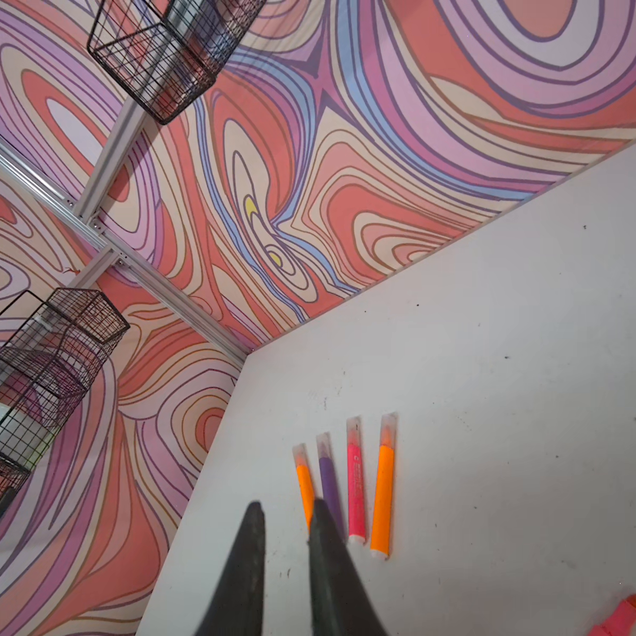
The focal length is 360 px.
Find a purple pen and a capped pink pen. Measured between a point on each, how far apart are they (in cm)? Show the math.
Purple pen: at (327, 473), depth ≈ 41.5 cm
Capped pink pen: at (356, 484), depth ≈ 37.5 cm
Difference in the image plane ≈ 2.6 cm
Depth difference = 41.5 - 37.5 = 4.0 cm
Distance = sqrt(difference in the image plane^2 + depth difference^2) = sqrt(2.6^2 + 4.0^2) = 4.8 cm
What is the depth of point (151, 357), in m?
0.757
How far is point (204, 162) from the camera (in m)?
0.611
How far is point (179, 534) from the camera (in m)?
0.591
